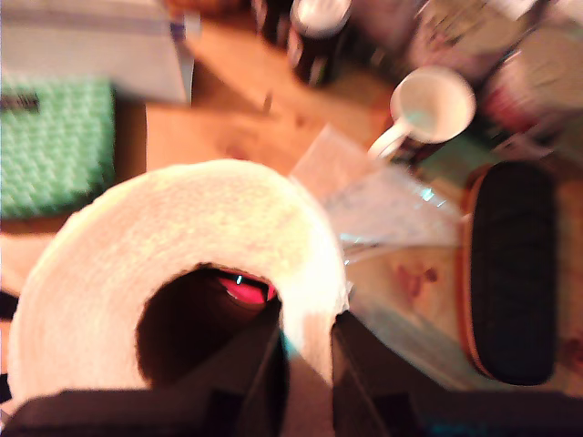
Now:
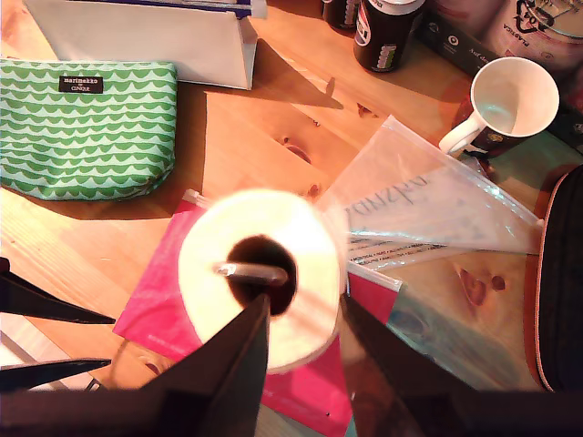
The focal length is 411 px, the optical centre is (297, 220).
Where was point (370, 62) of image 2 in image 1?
[303, 78]
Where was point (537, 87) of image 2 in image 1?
[451, 97]
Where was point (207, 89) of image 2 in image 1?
[146, 105]
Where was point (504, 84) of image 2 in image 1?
[423, 94]
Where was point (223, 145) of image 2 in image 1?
[165, 158]
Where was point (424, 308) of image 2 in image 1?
[366, 304]
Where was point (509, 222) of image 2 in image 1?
[438, 219]
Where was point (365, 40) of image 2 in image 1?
[297, 56]
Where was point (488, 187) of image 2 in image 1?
[418, 188]
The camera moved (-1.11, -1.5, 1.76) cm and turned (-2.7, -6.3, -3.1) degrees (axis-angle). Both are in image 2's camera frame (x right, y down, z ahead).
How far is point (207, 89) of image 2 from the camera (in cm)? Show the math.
In image 1: (146, 105)
Lens distortion: small
With the camera's turn undone = (146, 105) rotated by (2.7, 6.3, 3.1) degrees = (200, 81)
Parallax in y = 81 - 89 = -8 px, too small to triangulate
Depth ≈ 49.8 cm
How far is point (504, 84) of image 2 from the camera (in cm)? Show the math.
In image 1: (423, 94)
Lens distortion: small
With the camera's turn undone = (423, 94) rotated by (2.7, 6.3, 3.1) degrees = (485, 75)
Parallax in x = 485 - 504 = -19 px
Pixels from centre = 485 - 297 = 188 px
Depth = (focal length * move right - pixels from centre * move ahead) / parallax = (411 * (-1.11) - 188 * 1.76) / (-19) = (-456.21 - 330.88) / (-19) = -787.09 / (-19) = 41.4 cm
